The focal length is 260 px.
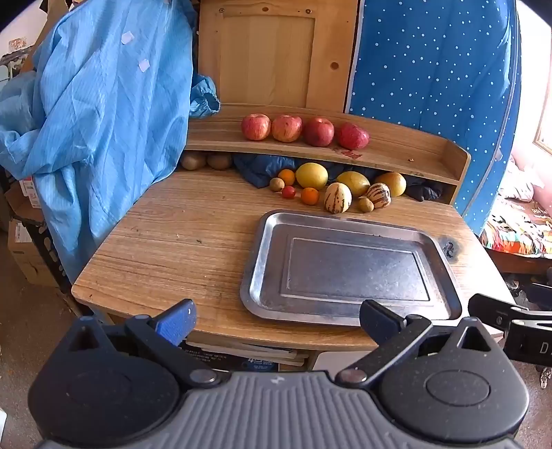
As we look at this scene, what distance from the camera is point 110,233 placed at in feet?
1.160

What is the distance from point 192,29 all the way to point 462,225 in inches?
29.83

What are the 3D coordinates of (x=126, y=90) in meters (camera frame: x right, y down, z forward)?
(-0.257, -0.249, 0.322)

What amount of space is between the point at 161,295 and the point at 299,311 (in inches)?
6.50

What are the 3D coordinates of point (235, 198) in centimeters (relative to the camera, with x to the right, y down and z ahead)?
(-7.9, -7.3, 45.9)

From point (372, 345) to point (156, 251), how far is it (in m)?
0.305

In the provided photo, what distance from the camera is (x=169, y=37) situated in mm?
393

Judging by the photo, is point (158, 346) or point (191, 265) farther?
point (191, 265)

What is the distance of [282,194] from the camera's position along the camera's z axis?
47.5 cm

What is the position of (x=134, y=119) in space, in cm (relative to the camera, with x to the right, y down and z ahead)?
(-24.9, -20.4, 35.6)

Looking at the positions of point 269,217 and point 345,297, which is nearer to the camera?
point 345,297

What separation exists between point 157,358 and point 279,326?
0.696 feet

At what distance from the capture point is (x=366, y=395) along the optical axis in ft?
0.169

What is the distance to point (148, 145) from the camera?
0.435 meters

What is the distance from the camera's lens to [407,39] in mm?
372

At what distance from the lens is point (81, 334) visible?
6.9 centimetres

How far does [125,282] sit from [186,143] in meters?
0.329

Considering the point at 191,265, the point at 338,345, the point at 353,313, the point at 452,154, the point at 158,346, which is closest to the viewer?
the point at 158,346

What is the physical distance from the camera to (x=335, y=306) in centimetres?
29.3

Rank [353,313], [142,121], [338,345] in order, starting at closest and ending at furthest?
[338,345] < [353,313] < [142,121]

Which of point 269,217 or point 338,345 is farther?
point 269,217

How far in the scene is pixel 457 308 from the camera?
280mm

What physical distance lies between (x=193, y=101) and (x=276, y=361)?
53.3 centimetres
